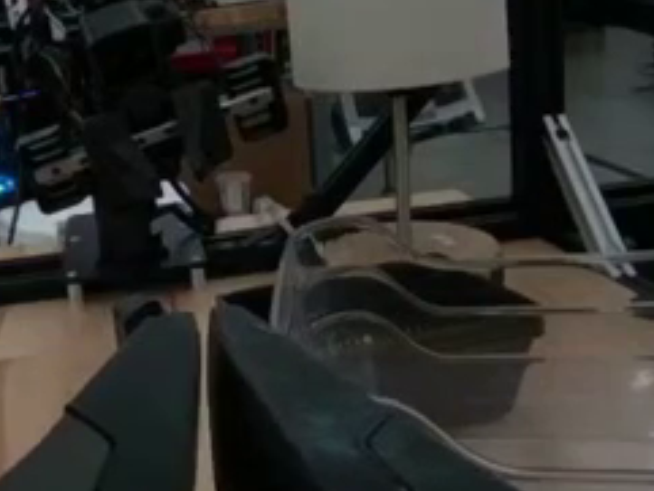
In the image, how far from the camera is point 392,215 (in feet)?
2.79

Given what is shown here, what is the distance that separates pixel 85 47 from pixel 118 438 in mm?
551

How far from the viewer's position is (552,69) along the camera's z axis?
2.625ft

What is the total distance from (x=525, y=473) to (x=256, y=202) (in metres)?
0.55

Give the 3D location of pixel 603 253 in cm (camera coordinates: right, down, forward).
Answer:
(21.4, 0.5, 76.5)

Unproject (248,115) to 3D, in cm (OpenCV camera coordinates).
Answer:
(-5.6, -9.1, 61.1)

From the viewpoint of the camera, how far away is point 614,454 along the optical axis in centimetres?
50.3

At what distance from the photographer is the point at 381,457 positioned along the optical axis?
0.07 m

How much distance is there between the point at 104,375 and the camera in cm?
8.1

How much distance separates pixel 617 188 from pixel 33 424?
0.60 meters

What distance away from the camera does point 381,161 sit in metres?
0.88

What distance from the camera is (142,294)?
0.75 metres

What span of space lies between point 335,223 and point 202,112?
25.2 cm

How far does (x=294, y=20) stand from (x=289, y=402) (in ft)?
1.99

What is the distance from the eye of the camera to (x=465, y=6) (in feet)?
2.05

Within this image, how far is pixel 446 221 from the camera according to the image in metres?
0.86

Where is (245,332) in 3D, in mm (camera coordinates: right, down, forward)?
(-9, 9, 96)

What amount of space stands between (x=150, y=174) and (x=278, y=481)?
50.7cm
